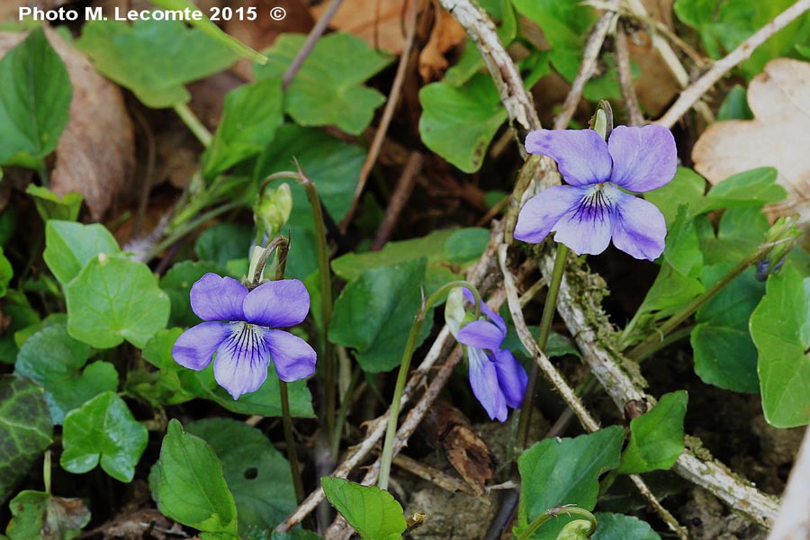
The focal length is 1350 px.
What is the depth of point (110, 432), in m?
0.171
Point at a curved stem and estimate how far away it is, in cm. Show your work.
Position in the image: (406, 369)
Edges: (377, 484), (449, 283)
Apparent span = √((449 - 377)² + (484 - 283)²) = 214 px
True span ≈ 2.6 cm
Depth = focal length · true span / apparent span = 1350 · 2.6 / 214 = 16.4 cm
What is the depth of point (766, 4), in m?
0.207
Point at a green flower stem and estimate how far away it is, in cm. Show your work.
Position in the image: (324, 291)
Edges: (297, 164), (335, 455)
Apparent span = √((335 - 297)² + (455 - 164)²) = 293 px
True span ≈ 3.9 cm
Depth = focal length · true span / apparent span = 1350 · 3.9 / 293 = 18.0 cm
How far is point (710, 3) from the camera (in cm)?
21.3
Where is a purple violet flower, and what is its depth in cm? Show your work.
Position in the image: (601, 190)
Edges: (515, 228), (675, 161)
Apparent span = √((675 - 515)² + (228 - 161)²) = 173 px
True span ≈ 1.9 cm
Depth = focal length · true span / apparent span = 1350 · 1.9 / 173 = 14.8 cm
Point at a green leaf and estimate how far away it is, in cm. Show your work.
Position in the image: (153, 57)
Edges: (76, 44), (230, 64)
Apparent span = √((230 - 76)² + (64 - 44)²) = 155 px
True span ≈ 2.7 cm
Depth = focal length · true span / apparent span = 1350 · 2.7 / 155 = 23.5 cm
